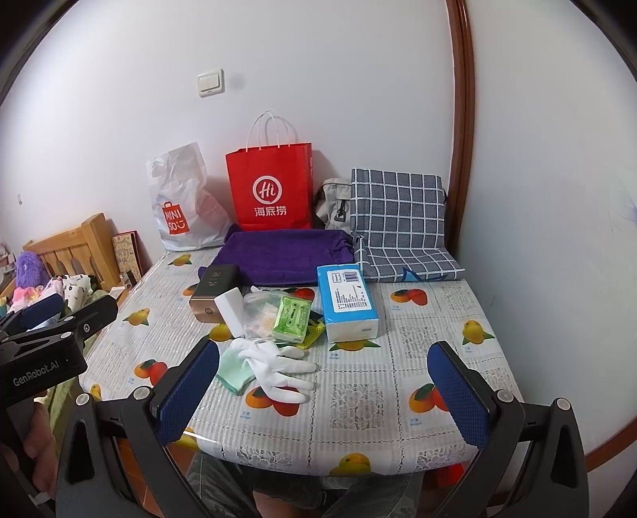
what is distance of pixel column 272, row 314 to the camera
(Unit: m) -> 0.423 m or so.
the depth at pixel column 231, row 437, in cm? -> I'd estimate 27.0 cm.
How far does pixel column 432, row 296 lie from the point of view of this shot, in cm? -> It's roughly 50.2 cm from the lens.
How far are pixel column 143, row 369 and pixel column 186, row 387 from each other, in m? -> About 0.418 m.
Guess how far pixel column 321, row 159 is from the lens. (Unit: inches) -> Close to 28.2 in.
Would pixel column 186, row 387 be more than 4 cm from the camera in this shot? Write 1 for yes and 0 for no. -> 1
